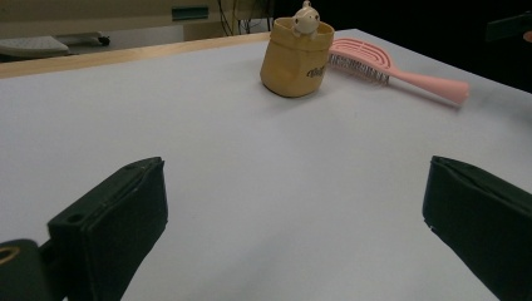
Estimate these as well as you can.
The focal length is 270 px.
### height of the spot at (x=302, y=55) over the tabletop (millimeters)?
56 millimetres

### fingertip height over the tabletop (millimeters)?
83 millimetres

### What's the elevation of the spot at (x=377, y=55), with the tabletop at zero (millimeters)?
33 millimetres

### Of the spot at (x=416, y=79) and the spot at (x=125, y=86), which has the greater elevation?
the spot at (x=416, y=79)

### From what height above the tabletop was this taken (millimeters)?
159 millimetres

